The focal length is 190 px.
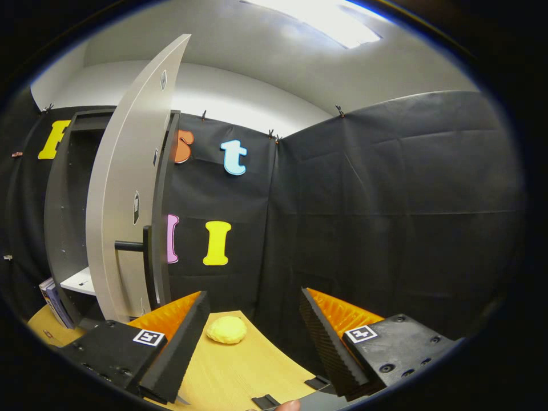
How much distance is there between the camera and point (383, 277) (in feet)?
1.736

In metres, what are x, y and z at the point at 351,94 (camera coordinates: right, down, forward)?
(0.919, -1.395, 1.569)

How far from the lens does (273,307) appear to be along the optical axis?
959mm

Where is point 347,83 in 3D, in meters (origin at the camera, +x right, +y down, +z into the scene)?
(0.830, -1.447, 1.408)

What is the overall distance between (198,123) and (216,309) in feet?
4.281

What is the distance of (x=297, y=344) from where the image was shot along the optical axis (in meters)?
0.733

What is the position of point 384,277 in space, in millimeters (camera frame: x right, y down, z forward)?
(407, 286, 528)

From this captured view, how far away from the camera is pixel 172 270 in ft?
2.662

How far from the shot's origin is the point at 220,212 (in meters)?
0.992

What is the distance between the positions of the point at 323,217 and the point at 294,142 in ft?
1.865

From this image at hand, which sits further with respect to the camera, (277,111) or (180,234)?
(277,111)

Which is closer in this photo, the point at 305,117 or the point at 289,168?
the point at 289,168

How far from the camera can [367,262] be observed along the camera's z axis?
0.601 metres

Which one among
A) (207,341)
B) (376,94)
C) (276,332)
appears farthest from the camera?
(376,94)

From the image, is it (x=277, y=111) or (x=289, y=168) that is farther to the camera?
(x=277, y=111)

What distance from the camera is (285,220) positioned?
1.027 m

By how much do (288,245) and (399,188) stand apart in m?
0.644

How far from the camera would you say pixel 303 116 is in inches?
66.71

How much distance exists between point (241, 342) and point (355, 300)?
48.0 centimetres

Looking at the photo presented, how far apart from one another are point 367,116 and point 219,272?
1.207 metres

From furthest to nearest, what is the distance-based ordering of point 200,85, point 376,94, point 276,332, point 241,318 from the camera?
point 376,94
point 200,85
point 276,332
point 241,318

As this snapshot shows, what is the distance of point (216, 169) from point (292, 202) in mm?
477

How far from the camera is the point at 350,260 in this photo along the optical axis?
0.662 m
